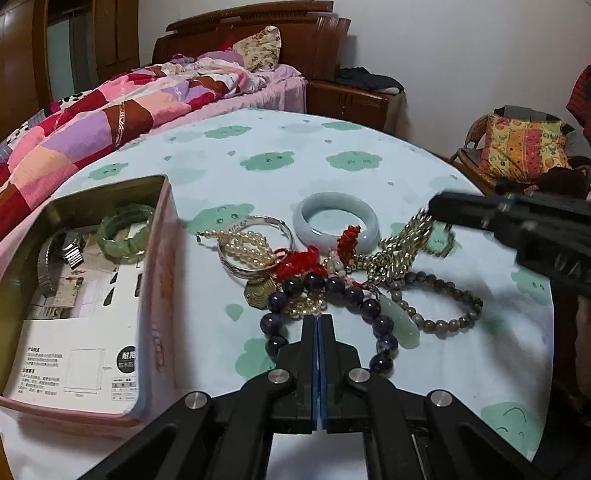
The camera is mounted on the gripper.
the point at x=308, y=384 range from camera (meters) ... 0.076
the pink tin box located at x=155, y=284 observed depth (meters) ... 0.138
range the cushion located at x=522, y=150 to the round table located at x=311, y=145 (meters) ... 0.974
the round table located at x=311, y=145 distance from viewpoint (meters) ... 0.349
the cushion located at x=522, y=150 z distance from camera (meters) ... 0.719
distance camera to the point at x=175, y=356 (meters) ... 0.140
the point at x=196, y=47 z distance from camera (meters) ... 1.770
